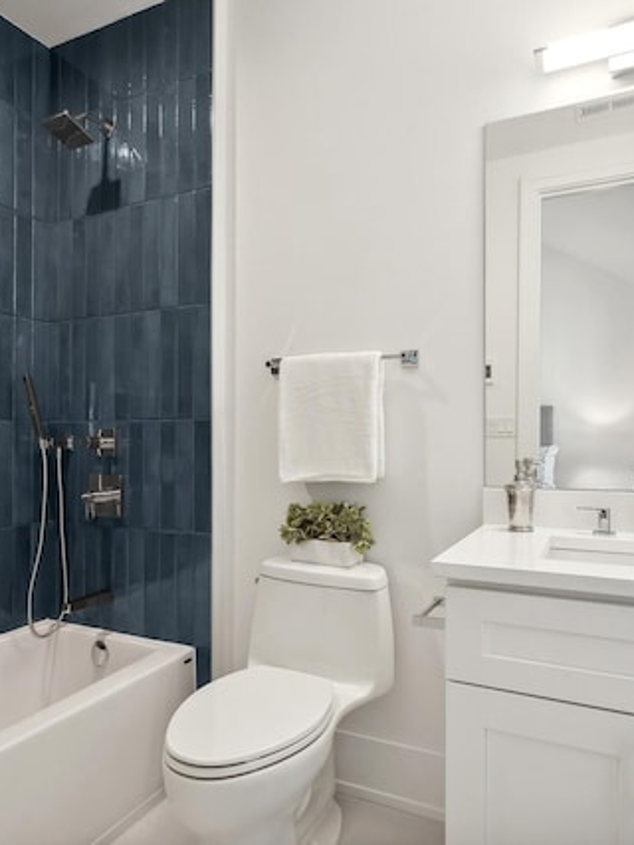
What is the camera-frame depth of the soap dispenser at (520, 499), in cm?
158.3
